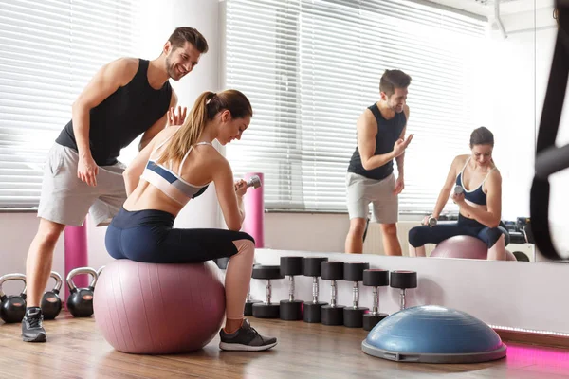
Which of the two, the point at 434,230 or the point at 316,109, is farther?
the point at 316,109

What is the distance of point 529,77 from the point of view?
10.4 ft

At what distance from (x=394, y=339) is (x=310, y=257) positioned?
1244mm

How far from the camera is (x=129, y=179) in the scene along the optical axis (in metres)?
3.27

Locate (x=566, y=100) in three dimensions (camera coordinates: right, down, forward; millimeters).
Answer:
(1237, -389, 3078)

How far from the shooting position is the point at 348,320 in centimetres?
376

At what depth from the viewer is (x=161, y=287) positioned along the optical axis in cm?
280

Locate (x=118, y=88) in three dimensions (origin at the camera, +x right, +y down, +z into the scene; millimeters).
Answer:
(-861, -522, 3633)

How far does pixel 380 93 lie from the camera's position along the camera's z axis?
380cm

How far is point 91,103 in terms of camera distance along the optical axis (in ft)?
11.7

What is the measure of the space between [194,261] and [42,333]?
946mm

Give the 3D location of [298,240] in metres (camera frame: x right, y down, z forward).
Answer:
(0.08, 0.31, 4.33)

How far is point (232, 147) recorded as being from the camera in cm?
477

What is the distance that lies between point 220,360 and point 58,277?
68.0 inches

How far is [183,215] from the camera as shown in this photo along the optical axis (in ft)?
16.5

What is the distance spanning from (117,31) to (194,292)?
2806 millimetres

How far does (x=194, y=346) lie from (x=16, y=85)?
7.90 feet

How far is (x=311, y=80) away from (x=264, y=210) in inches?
35.4

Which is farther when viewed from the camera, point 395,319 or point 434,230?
point 434,230

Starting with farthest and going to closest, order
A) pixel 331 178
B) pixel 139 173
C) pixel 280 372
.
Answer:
1. pixel 331 178
2. pixel 139 173
3. pixel 280 372

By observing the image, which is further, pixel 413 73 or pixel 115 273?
pixel 413 73

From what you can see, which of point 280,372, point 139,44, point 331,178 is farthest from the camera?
point 139,44

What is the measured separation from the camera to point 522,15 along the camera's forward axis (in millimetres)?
3232
